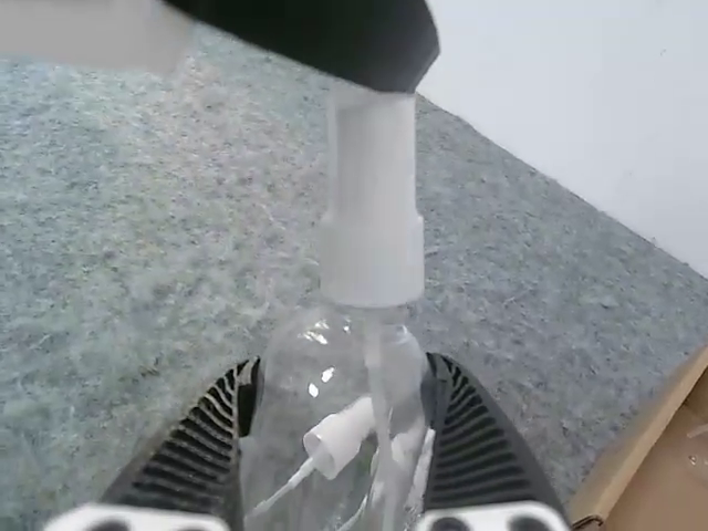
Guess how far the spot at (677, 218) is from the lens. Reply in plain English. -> Measured from the camera, the spot at (677, 218) is 37.0cm away.
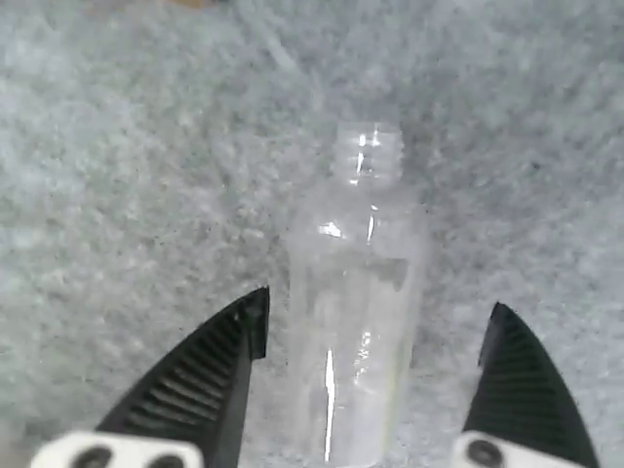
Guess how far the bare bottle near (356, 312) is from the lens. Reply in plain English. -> Measured from the camera, the bare bottle near (356, 312) is 16.8cm away.
